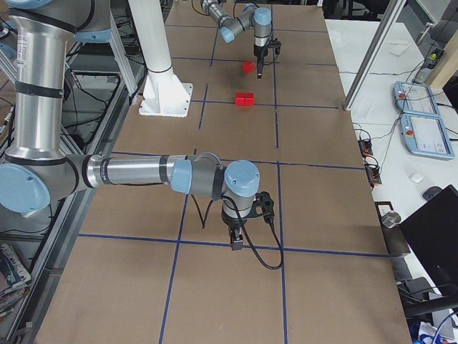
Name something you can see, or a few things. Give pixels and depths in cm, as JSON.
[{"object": "aluminium frame post", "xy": [393, 11], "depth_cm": 102.0}, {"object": "black monitor", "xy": [431, 231], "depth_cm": 85.5}, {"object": "metal cup", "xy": [390, 220], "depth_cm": 108.5}, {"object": "brown paper mat", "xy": [167, 269], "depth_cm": 96.5}]
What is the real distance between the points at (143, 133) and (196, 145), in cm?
28.5
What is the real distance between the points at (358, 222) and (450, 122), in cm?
101.8
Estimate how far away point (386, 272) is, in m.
0.958
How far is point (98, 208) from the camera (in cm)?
110.3
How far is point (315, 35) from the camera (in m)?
1.885
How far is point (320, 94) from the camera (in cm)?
151.7
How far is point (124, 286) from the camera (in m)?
0.932
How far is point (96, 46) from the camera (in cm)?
328.1
